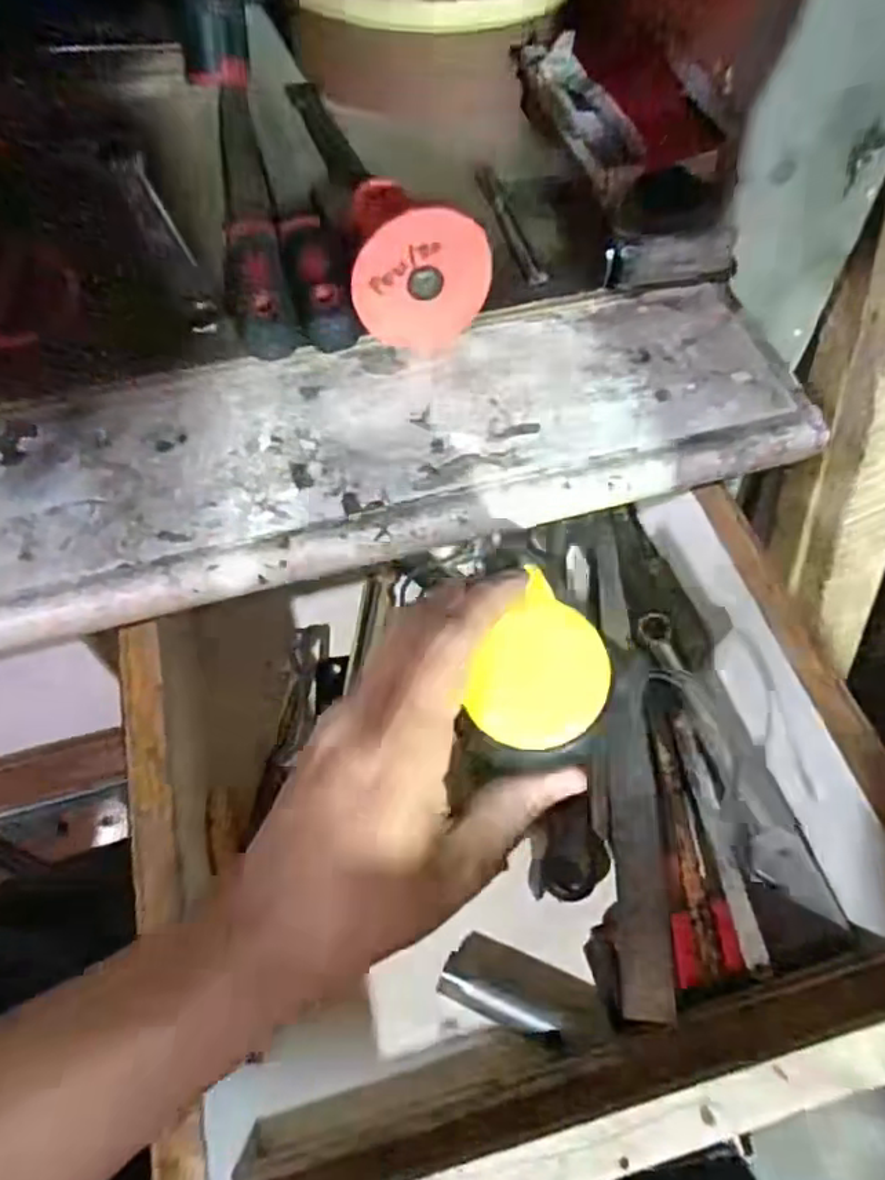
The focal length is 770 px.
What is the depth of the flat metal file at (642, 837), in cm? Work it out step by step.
Opposite edges: (631, 652), (658, 1023)
Actual size ≈ 19.8 cm
Apparent size = √((658 - 631)² + (1023 - 652)²) = 372 px
Depth = focal length × actual size / apparent size = 770 × 19.8 / 372 = 41.0 cm
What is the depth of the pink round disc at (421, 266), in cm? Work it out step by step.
Opposite edges: (398, 185), (398, 350)
Actual size ≈ 8.9 cm
Apparent size = 350 - 185 = 165 px
Depth = focal length × actual size / apparent size = 770 × 8.9 / 165 = 41.5 cm
